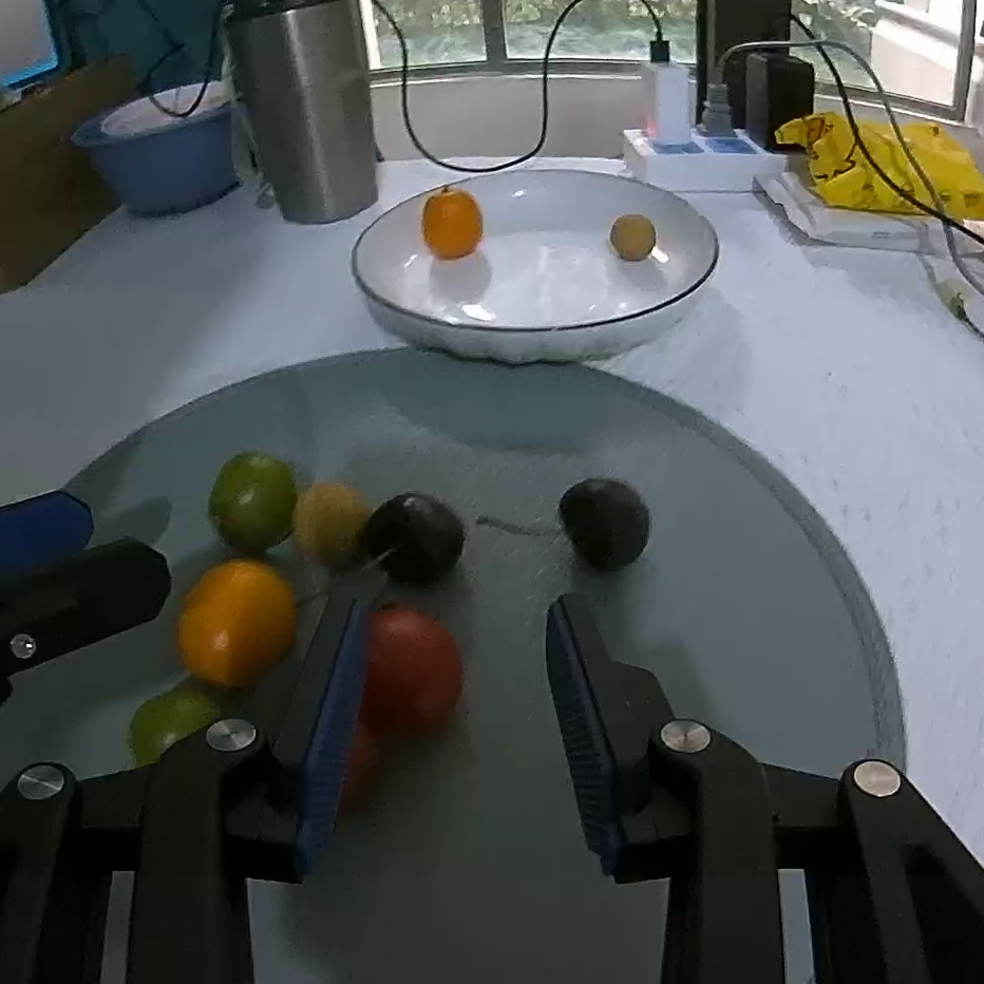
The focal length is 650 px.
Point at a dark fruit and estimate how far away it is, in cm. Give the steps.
Location: (602, 511)
Edges: (586, 479), (628, 564)
Apparent span = sqrt((628 - 586)**2 + (564 - 479)**2) = 95 px
Physical span ~ 2.7 cm
Distance = focal length * physical span / apparent span = 650 * 2.7 / 95 = 18.5 cm
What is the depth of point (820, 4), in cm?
145.4
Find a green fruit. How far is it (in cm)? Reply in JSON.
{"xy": [250, 502], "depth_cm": 19.6}
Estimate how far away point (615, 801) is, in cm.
7.0
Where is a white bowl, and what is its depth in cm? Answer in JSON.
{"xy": [544, 292], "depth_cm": 30.6}
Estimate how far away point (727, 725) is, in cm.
14.8
